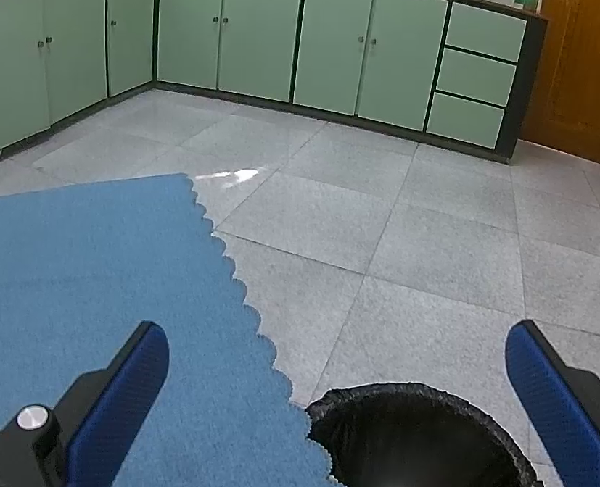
| the blue scalloped cloth at (30, 313) to point (482, 383) straight line (centimeters) | 96.0 |
| the blue scalloped cloth at (30, 313) distance from viewpoint (centimeters) | 36.3 |
| point (196, 272) depth (from camera) (centimeters) | 43.5 |
| direct distance point (474, 53)–point (559, 59) (centimeters) | 77.9 |
| spatial distance point (315, 351) to point (196, 272) (centimeters) | 66.2 |
| sensor-to-point (474, 53) distance (centimeters) | 186.5 |
| farther from lens, point (315, 351) or point (559, 59) | point (559, 59) |
| point (482, 383) depth estimate (centimeters) | 97.3 |
